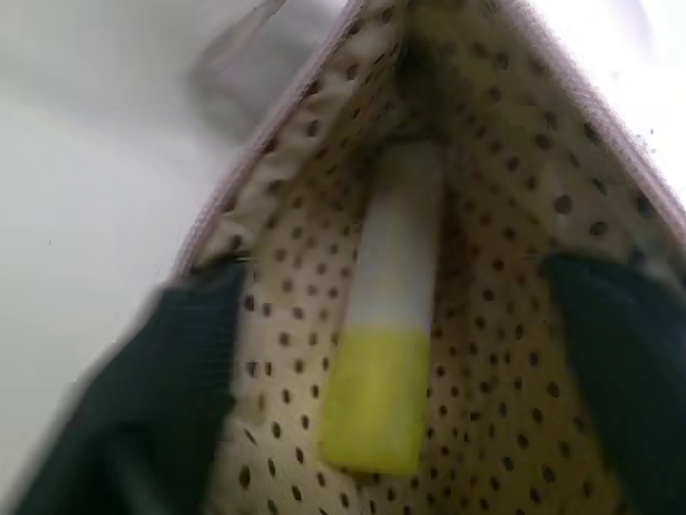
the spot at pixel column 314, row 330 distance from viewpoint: 4.8 in
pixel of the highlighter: column 382, row 354
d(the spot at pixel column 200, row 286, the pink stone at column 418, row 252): Not in view
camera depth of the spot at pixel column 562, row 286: 3.6 in
